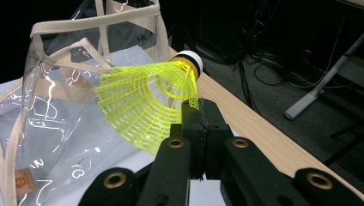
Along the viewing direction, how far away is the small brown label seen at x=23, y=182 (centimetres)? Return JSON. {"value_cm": 23.4}
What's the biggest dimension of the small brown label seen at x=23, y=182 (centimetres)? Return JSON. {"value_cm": 3.0}
